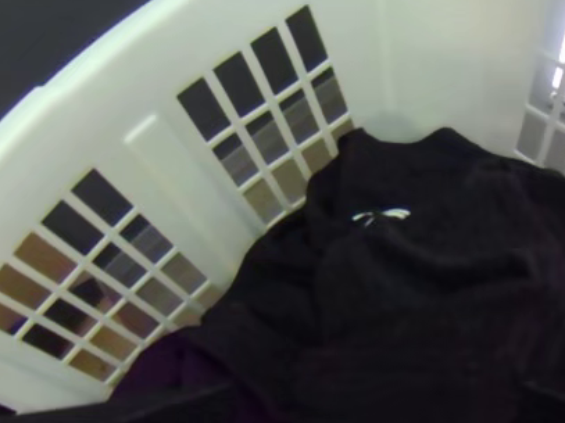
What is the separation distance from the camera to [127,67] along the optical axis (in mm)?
194

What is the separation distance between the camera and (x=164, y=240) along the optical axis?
25.6 cm

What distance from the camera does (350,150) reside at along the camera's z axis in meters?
0.27

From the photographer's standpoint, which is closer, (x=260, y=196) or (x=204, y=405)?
(x=204, y=405)

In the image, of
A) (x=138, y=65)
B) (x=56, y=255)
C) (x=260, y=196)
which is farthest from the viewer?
(x=260, y=196)

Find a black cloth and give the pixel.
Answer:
[439, 308]

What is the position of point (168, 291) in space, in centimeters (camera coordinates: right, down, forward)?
(-6.8, 4.5, 27.5)

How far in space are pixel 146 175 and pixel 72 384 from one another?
13.9 cm

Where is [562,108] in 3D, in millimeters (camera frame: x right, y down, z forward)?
(148, -61, 225)

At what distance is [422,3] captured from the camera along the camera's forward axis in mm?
239

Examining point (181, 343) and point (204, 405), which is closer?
point (204, 405)

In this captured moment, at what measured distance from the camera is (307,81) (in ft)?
0.83

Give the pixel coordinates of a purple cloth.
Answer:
[176, 365]

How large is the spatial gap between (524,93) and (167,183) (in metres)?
0.20

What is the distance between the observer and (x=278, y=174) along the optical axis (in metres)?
0.28

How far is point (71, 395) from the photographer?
26.4cm

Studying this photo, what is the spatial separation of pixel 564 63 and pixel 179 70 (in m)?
0.19

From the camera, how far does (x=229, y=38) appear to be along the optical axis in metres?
0.21

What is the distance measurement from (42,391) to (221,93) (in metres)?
0.20
